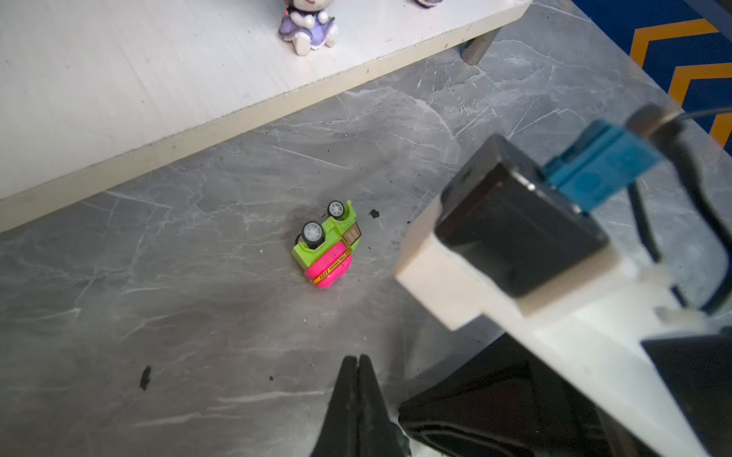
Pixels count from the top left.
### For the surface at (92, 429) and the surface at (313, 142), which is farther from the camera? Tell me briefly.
Looks like the surface at (313, 142).

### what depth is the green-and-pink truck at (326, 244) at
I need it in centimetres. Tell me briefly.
Around 16.1 cm.

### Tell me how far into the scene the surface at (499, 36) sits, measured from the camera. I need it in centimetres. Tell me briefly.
32.5 cm, roughly.

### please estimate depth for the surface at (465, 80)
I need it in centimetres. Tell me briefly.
Looks like 28.1 cm.

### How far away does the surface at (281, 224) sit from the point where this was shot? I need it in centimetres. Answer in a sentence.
That's 18.4 cm.

